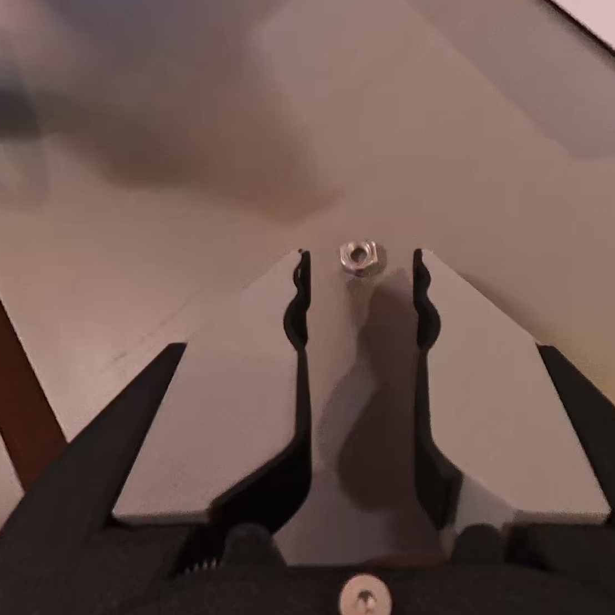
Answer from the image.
1. Give the depth of point 443,117 relative to the camera.
18.1 centimeters
2. How far back is point 303,35 relative to point 433,569, as seen by the camera?
15.7 centimeters
3. Is point 55,448 more than 10 centimeters from where the picture was taken? (yes/no)
yes
